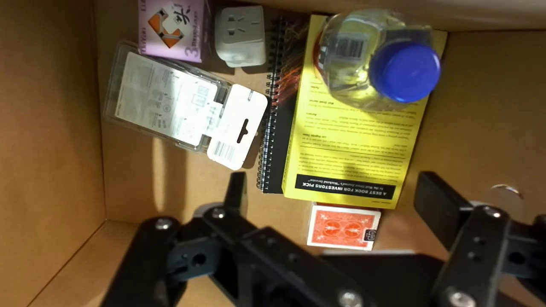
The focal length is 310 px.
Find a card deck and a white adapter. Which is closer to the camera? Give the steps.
Card deck: pixel (343, 227), depth ≈ 43.0 cm
White adapter: pixel (240, 36), depth ≈ 30.6 cm
Compare the depths: 30.6 < 43.0
Answer: white adapter
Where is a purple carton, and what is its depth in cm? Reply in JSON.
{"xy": [173, 29], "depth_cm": 29.5}
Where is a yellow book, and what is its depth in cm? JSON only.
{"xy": [349, 154], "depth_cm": 36.4}
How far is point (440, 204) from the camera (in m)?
0.137
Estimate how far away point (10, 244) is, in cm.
27.5
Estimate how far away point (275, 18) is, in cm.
34.3
